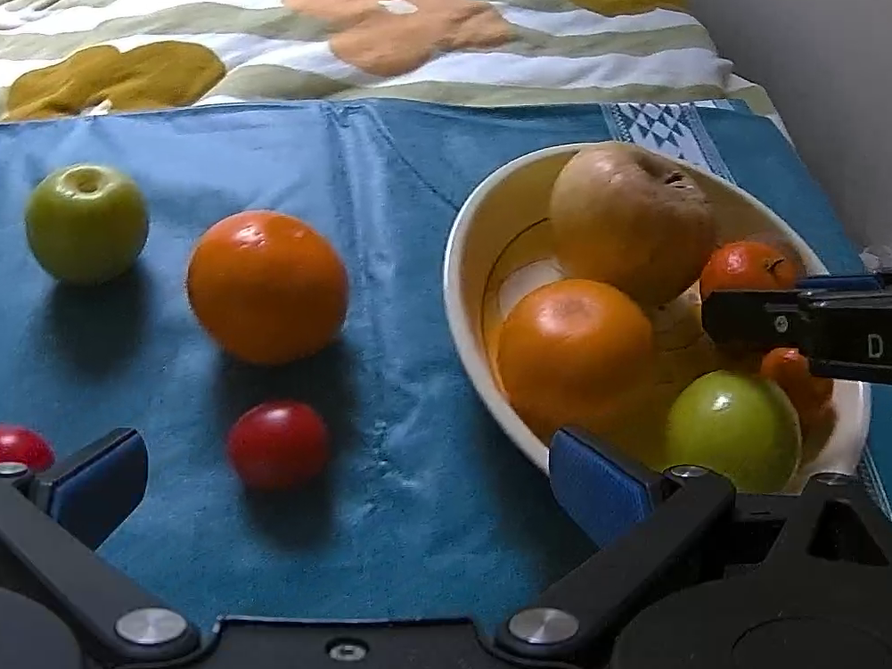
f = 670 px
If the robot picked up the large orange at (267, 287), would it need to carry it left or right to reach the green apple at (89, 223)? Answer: Left.
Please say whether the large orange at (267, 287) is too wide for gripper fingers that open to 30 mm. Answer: Yep.
